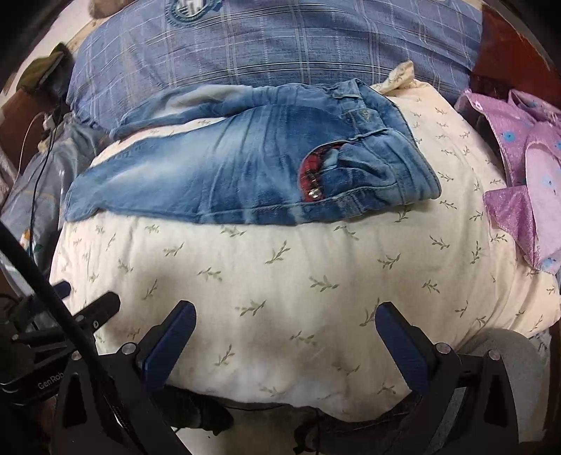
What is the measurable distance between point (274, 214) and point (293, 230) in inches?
0.89

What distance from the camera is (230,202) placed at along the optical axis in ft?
0.64

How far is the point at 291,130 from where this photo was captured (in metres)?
0.23

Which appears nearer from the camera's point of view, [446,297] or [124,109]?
[446,297]

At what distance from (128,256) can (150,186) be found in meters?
0.09

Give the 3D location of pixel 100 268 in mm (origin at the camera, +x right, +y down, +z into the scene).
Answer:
(-238, 39, 205)

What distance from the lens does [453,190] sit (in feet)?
0.63

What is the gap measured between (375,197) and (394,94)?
30.8 cm

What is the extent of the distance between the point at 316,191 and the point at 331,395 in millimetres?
172

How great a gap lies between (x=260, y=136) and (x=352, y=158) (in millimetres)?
112

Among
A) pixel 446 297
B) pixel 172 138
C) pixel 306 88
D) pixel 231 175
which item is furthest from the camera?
pixel 306 88

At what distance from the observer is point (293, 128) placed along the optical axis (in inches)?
8.90

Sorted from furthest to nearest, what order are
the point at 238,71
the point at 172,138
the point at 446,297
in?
the point at 238,71 > the point at 172,138 > the point at 446,297

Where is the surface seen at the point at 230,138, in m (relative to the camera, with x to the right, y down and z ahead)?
(-0.064, -0.124, 0.239)

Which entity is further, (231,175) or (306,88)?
(306,88)

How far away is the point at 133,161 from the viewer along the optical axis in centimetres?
26.0

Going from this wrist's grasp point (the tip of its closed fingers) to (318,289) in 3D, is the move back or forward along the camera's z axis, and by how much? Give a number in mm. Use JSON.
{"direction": "forward", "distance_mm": 37}

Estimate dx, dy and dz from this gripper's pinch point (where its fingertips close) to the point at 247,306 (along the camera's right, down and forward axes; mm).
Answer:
(-30, 19, 39)

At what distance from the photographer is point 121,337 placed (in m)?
0.17

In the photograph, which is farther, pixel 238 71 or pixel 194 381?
pixel 238 71

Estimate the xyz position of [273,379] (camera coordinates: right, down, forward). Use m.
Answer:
(-0.007, 0.111, 0.143)

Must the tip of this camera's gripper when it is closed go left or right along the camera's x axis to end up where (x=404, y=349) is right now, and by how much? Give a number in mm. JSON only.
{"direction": "right", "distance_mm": 50}

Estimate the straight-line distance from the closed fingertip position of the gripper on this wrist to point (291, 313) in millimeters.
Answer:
39

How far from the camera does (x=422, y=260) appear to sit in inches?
6.41

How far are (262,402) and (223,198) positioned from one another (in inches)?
7.57

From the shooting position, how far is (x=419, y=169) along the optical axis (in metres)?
0.15

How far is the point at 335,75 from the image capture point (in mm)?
342
